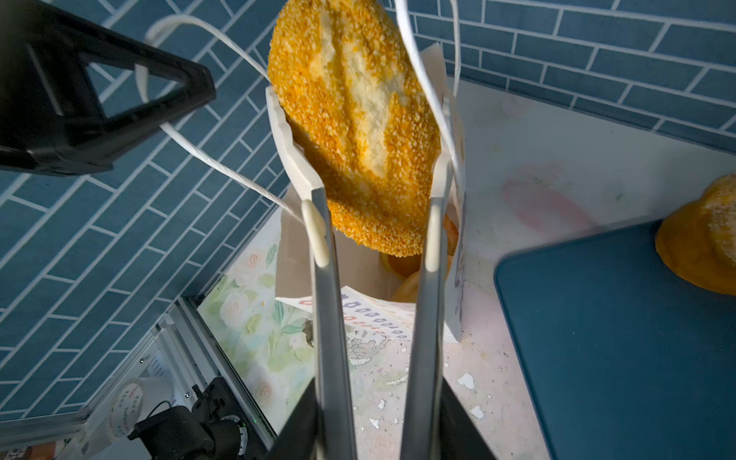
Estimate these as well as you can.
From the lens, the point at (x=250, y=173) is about 57 centimeters away.
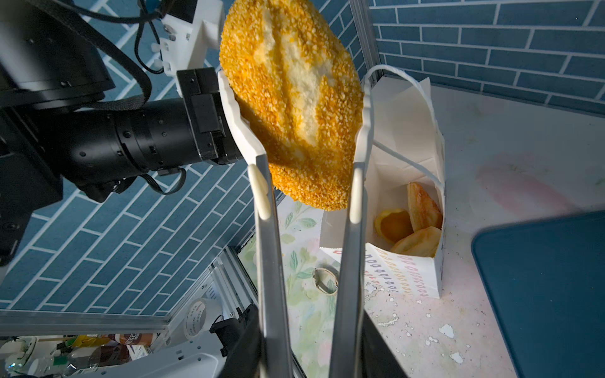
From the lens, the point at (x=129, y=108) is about 16 centimeters away.
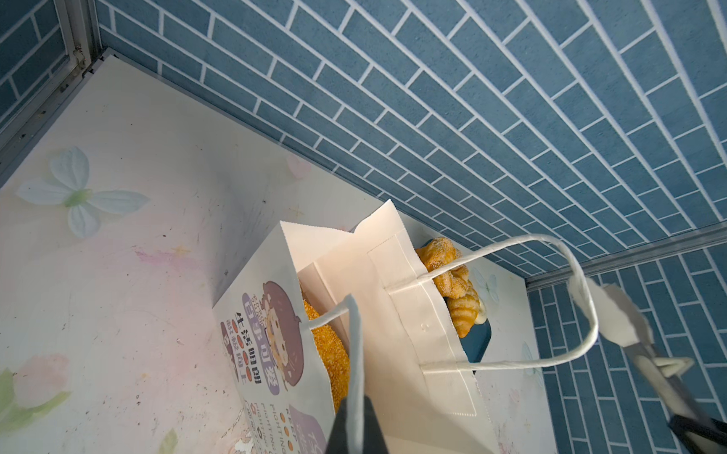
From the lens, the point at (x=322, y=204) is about 58 centimeters away.
